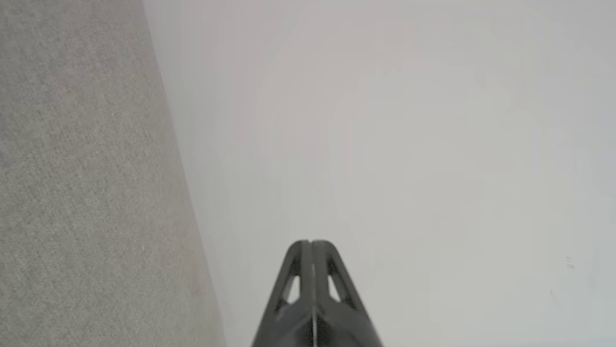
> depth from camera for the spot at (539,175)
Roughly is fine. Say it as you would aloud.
fifty-three centimetres
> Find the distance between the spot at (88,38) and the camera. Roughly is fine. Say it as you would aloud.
twenty-four centimetres
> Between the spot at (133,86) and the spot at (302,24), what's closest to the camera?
the spot at (133,86)
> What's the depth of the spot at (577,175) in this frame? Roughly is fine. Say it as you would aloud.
fifty-three centimetres
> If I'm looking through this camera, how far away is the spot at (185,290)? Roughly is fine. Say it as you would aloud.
thirty-seven centimetres
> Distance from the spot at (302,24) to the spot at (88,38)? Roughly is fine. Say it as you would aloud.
twenty-eight centimetres
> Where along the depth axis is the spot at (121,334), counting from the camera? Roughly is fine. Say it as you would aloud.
twenty-five centimetres
